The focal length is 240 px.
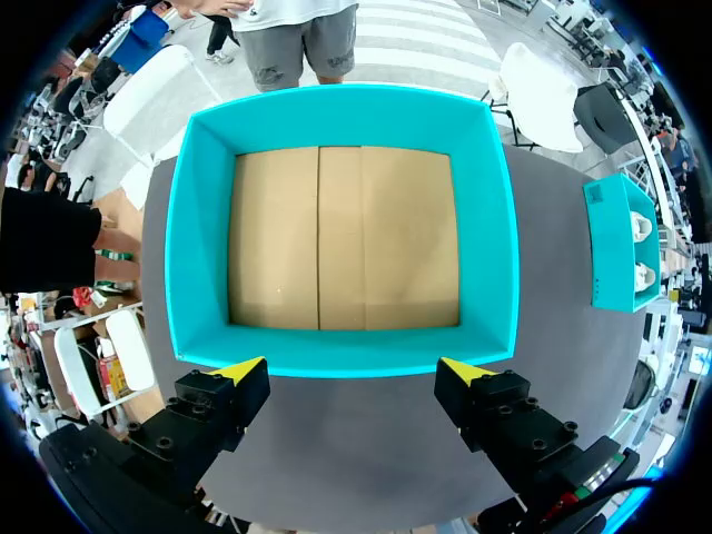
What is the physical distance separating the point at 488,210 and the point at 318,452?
1.555 feet

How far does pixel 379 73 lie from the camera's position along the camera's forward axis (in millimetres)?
1072

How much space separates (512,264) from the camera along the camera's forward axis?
20.2cm

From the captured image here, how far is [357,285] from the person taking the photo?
33.2 cm

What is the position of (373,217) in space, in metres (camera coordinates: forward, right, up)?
(0.331, 0.028, 0.079)

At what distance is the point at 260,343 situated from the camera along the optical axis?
0.26 meters

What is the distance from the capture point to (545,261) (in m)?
0.34

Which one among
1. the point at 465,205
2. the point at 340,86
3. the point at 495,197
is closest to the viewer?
the point at 340,86

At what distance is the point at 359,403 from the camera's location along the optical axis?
33.9 cm

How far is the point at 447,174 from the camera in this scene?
0.33 metres

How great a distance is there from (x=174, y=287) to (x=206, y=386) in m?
0.20

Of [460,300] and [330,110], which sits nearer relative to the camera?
[330,110]

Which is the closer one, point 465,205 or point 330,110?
point 330,110

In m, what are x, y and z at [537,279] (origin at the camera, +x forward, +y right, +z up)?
(0.341, 0.344, -0.013)

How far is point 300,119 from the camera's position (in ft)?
0.83

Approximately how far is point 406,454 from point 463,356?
291mm

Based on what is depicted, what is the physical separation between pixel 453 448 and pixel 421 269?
0.37 meters

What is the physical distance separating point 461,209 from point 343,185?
180 millimetres

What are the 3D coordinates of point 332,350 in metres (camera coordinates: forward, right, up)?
(0.249, -0.024, -0.086)

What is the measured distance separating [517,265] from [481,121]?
179mm

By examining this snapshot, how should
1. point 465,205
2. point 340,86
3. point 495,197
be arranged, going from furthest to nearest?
point 465,205
point 495,197
point 340,86

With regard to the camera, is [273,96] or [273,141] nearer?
[273,96]

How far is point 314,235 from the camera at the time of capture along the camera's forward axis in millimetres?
331
